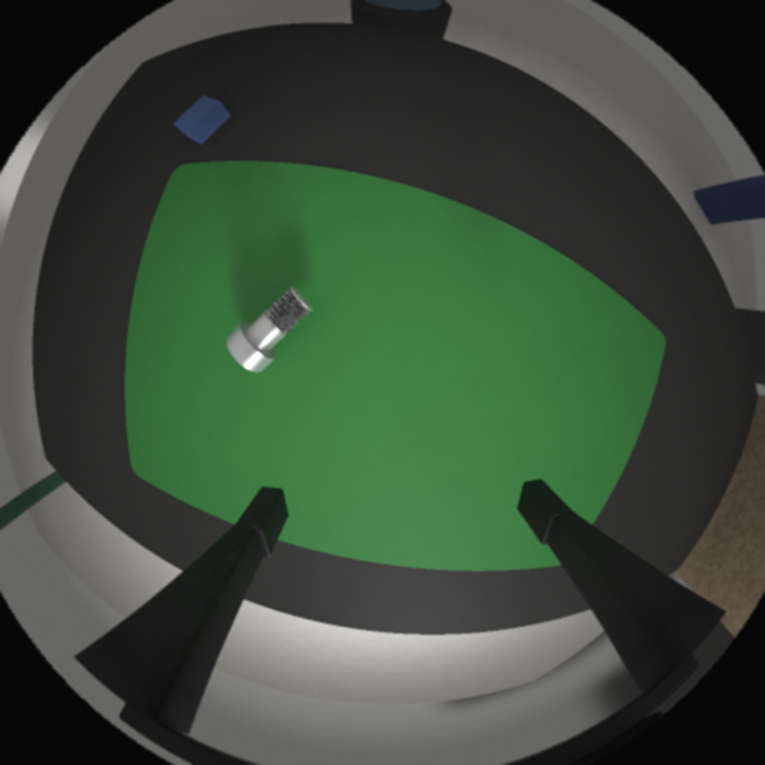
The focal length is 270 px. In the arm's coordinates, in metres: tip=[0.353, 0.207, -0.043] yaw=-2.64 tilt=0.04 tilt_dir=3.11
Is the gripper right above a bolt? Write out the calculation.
Bolt: pixel (267, 331)
Spot straight below the gripper: (396, 451)
Offset right in the image ≈ -0.061 m
Offset up in the image ≈ 0.070 m
Image right, in the arm's axes = (cos(yaw), sin(yaw)) = (cos(-2.64), sin(-2.64)) = (-0.877, -0.481)
Image up, in the arm's axes = (-sin(yaw), cos(yaw)) = (0.481, -0.877)
Move = offset right × image right + offset up × image up = -0.061 × (-0.877, -0.481) + 0.070 × (0.481, -0.877) = (0.087, -0.032) m
Target = tip + move = (0.353, 0.207) + (0.087, -0.032) = (0.440, 0.175) m
Distance to move = √(0.087² + (-0.032)²) = 0.093 m
Lined up (within 0.02 m)? 0.093 ≥ 0.02, so no
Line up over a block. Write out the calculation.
Block: pixel (208, 131)
Spot straight below the gripper: (396, 451)
Offset right in the image ≈ -0.124 m
Offset up in the image ≈ 0.216 m
Image right, in the arm's axes = (cos(yaw), sin(yaw)) = (cos(-2.64), sin(-2.64)) = (-0.877, -0.481)
Image up, in the arm's axes = (-sin(yaw), cos(yaw)) = (0.481, -0.877)
Move = offset right × image right + offset up × image up = -0.124 × (-0.877, -0.481) + 0.216 × (0.481, -0.877) = (0.213, -0.130) m
Target = tip + move = (0.353, 0.207) + (0.213, -0.130) = (0.566, 0.077) m
Distance to move = √(0.213² + (-0.130)²) = 0.250 m
Lined up to begin with (within 0.02 m)? 0.250 ≥ 0.02, so no
